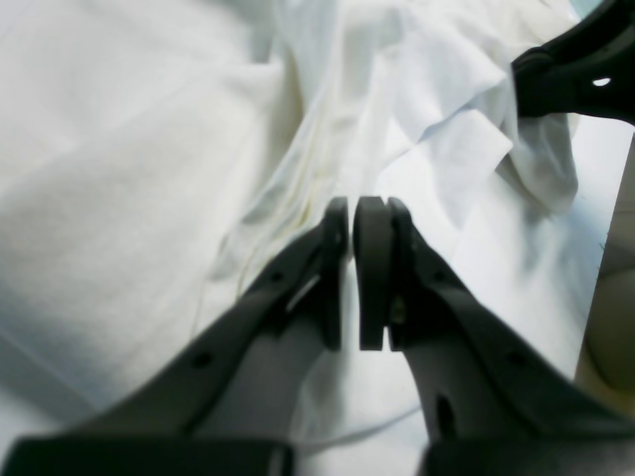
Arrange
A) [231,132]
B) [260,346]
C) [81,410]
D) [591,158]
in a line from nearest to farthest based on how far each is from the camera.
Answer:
[260,346]
[81,410]
[231,132]
[591,158]

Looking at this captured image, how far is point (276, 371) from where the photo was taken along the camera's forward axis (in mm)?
78

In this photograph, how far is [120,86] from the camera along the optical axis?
0.14 metres

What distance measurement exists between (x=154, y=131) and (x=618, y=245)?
1654 millimetres

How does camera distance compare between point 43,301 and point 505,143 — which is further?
point 505,143

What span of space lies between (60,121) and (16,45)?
0.096ft

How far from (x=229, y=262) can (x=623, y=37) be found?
8.83 inches

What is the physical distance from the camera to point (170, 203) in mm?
128

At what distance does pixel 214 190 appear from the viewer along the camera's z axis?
0.448 ft

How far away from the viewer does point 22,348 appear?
10.6cm

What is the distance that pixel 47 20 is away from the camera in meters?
0.13

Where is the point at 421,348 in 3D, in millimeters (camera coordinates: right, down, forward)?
(25, 27, 84)

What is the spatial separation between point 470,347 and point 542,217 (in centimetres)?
21.4

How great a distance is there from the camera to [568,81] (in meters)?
0.19

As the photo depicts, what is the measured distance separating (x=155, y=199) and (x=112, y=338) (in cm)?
4.5

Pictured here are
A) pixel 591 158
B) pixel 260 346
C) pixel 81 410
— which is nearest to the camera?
pixel 260 346

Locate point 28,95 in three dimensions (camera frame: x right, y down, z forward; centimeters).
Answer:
(-8.9, -4.4, 12.4)

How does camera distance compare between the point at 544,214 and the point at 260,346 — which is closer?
the point at 260,346

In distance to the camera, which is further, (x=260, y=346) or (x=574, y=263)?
(x=574, y=263)

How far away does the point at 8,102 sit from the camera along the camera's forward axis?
0.12 meters

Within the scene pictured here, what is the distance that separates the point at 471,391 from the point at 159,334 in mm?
96

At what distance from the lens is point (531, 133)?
22.1 cm

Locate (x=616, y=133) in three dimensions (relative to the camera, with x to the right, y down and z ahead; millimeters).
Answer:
(309, -109, 335)
